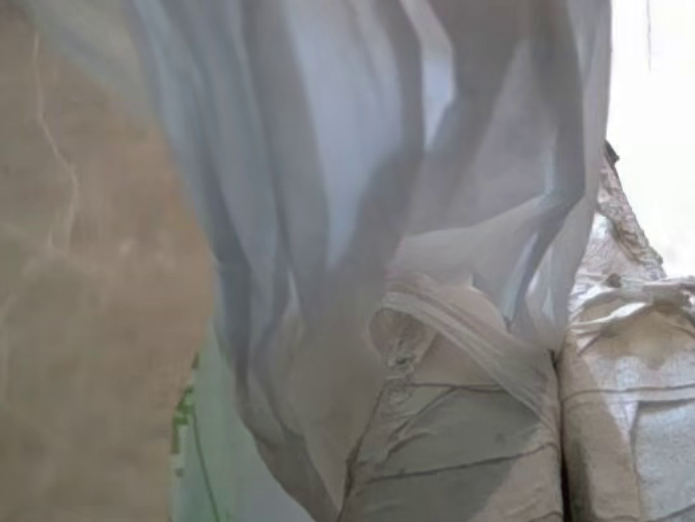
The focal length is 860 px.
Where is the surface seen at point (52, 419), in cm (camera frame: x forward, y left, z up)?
(89.4, 28.3, -15.2)

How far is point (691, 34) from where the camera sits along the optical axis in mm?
1288

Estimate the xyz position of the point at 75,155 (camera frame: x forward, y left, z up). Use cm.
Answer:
(116.2, 34.8, 13.8)

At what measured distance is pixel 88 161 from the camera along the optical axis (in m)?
1.152

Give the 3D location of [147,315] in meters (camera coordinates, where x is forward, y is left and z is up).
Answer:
(0.974, 0.213, -0.056)

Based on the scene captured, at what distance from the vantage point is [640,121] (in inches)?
45.30

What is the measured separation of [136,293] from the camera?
99.6cm

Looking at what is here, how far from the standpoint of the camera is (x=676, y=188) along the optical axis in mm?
1060

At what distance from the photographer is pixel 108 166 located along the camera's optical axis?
1146 millimetres

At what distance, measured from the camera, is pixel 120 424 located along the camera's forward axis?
2.897 feet

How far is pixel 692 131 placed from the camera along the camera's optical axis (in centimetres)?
113.2

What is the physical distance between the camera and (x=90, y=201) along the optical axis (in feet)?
3.622
